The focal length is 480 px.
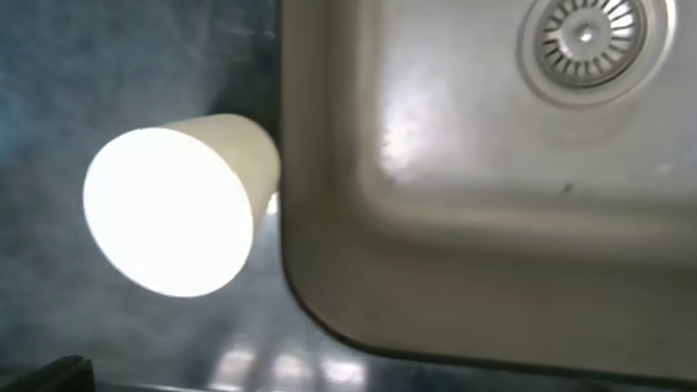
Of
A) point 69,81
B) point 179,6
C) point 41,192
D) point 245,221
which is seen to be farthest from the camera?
point 41,192

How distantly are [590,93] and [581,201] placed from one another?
0.312ft

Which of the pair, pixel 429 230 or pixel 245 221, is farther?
pixel 429 230

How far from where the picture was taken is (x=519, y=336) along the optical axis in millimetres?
351

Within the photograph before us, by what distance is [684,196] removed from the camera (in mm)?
438

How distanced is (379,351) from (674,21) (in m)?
0.35

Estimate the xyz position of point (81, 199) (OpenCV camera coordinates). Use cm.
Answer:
(-17.1, 0.2, 30.1)

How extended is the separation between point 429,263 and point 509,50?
194mm

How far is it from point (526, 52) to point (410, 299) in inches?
9.09

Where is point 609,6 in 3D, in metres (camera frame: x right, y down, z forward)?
(0.208, -0.151, 0.404)

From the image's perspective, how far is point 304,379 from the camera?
13.11 inches

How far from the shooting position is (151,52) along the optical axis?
0.26 metres

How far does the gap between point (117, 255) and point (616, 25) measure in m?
0.41

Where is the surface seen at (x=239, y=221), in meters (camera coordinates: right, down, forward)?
(-0.045, 0.011, 0.195)

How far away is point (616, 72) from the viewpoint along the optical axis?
421mm

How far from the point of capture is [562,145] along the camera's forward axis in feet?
1.44

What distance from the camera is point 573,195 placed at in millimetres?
449

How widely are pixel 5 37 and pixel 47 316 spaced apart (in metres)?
0.19

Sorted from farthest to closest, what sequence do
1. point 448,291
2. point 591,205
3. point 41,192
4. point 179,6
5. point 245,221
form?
point 591,205
point 448,291
point 41,192
point 179,6
point 245,221

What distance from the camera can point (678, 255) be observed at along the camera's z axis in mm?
445

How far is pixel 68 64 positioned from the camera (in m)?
0.27

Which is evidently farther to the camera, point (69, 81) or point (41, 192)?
point (41, 192)
